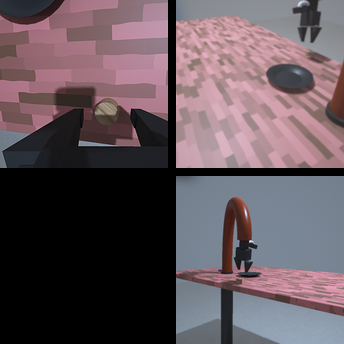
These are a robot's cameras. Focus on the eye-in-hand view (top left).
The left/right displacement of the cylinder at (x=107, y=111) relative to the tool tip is 0.4 centimetres right.
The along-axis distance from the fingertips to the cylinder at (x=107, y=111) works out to 4.0 centimetres.
